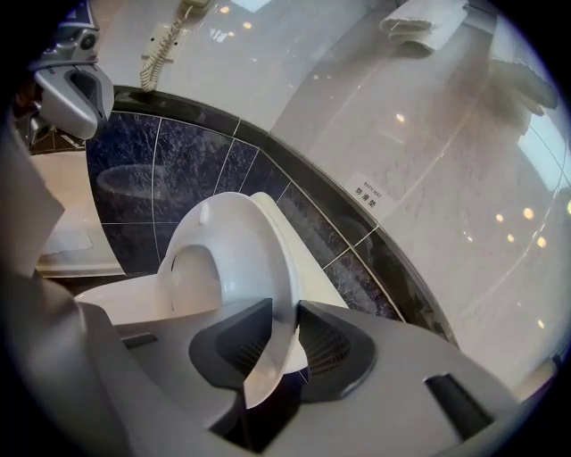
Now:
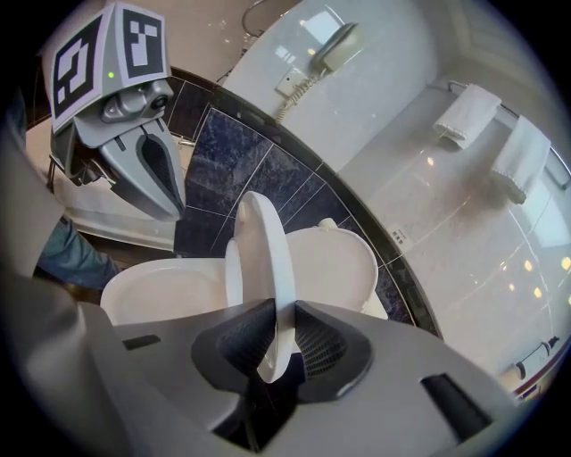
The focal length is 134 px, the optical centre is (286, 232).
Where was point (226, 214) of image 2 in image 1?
[150, 221]
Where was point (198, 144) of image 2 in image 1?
[87, 153]
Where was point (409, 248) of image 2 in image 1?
[390, 211]
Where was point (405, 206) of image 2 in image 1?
[368, 143]
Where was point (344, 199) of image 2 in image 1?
[281, 162]
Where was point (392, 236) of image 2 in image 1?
[355, 196]
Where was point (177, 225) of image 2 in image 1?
[112, 246]
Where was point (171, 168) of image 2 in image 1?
moved
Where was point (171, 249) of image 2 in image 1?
[124, 272]
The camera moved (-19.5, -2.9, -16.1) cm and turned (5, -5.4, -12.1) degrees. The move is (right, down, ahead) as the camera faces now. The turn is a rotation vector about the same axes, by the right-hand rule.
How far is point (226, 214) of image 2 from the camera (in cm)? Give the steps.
Match in image 1: (150, 221)
Lens distortion: too large to triangulate
Depth ~ 62.7 cm
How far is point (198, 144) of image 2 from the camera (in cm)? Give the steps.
Match in image 1: (87, 153)
Lens distortion: too large to triangulate
Depth ~ 34.5 cm
